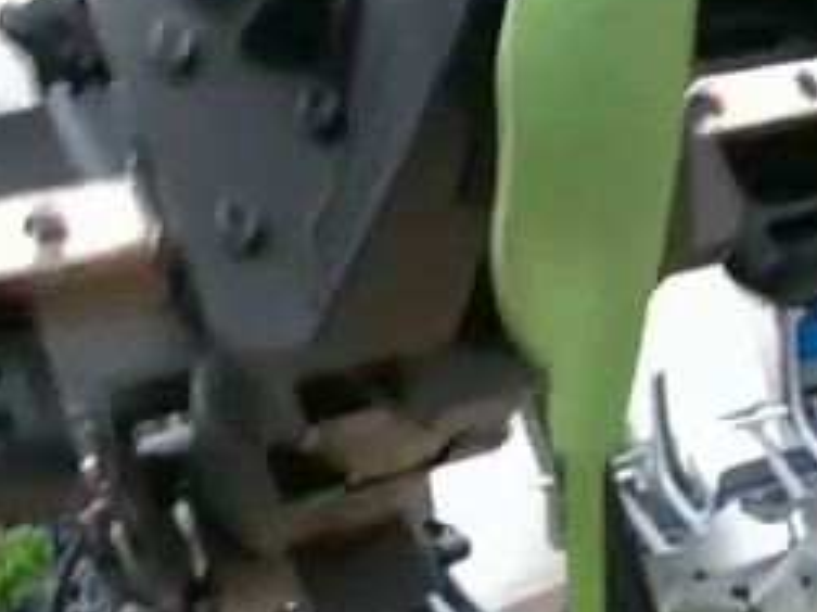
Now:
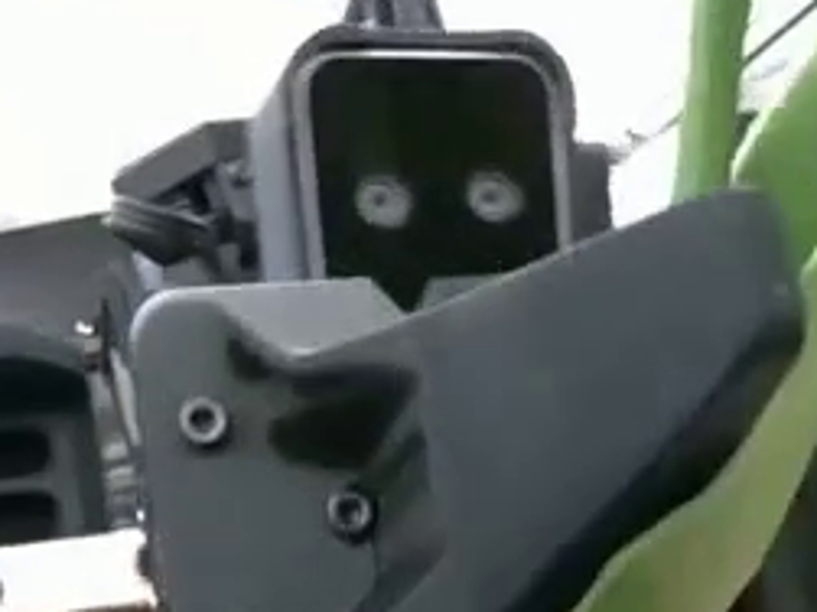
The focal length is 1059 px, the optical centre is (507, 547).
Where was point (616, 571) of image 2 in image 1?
moved
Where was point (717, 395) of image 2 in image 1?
moved
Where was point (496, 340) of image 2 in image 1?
moved
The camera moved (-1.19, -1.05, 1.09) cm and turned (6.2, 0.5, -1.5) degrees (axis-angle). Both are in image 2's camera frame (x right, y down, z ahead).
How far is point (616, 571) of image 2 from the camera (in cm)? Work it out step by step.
Same point in image 1: it moved, so can't triangulate
Depth by eye ≈ 9.5 cm
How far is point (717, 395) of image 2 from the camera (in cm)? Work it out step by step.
Same point in image 1: it moved, so can't triangulate
Depth by eye ≈ 8.4 cm
